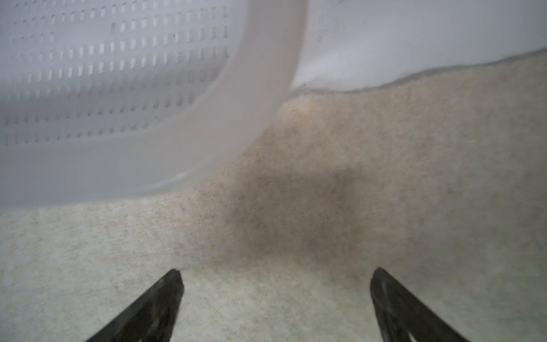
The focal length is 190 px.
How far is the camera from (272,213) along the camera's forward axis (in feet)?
0.451

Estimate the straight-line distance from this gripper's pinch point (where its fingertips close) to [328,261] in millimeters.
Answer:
53

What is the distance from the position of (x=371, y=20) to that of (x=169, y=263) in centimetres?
22.6

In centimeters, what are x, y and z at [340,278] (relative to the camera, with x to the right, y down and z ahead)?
(4.6, 6.9, 13.0)

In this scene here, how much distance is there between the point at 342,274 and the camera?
130 mm

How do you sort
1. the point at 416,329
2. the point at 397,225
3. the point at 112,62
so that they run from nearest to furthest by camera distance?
the point at 416,329
the point at 397,225
the point at 112,62

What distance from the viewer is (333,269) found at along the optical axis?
0.131 metres

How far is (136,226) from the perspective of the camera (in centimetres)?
14.5

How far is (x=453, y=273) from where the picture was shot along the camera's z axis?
0.125 metres

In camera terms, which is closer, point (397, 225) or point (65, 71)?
point (397, 225)

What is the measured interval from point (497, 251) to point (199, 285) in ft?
0.657

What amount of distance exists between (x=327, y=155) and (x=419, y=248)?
8.3 centimetres

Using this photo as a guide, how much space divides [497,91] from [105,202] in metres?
0.296

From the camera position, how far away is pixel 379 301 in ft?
0.278

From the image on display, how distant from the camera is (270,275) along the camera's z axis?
0.134 metres

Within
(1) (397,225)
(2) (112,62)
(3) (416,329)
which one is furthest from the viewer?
(2) (112,62)

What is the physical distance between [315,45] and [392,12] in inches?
2.42

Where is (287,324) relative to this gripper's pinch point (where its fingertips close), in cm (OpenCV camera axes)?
(1.0, 4.7, 3.5)

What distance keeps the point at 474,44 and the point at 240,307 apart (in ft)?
0.790

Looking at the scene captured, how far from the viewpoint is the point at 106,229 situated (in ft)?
0.480

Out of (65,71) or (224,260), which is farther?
(65,71)

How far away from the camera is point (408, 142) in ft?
0.442

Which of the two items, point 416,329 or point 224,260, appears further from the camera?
point 224,260

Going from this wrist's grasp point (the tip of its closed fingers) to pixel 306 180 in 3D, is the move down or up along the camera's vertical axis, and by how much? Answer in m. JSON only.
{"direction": "up", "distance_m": 0.044}

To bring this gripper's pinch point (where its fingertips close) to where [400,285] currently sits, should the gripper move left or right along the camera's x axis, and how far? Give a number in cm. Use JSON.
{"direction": "right", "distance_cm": 5.1}

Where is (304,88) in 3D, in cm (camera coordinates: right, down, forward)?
(2.5, -5.7, 14.4)

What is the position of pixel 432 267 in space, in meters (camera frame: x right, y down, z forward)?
(0.105, 0.060, 0.126)
